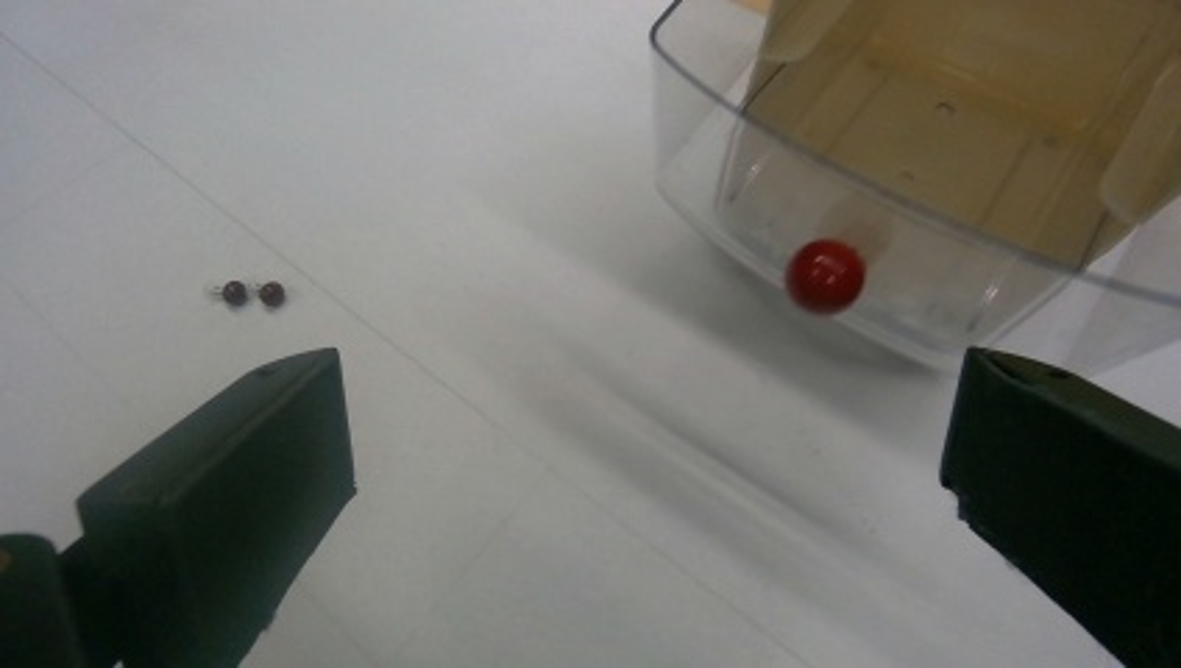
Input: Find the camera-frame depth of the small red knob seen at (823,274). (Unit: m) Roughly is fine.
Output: That's 0.13 m.
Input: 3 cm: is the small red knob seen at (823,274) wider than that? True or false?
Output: False
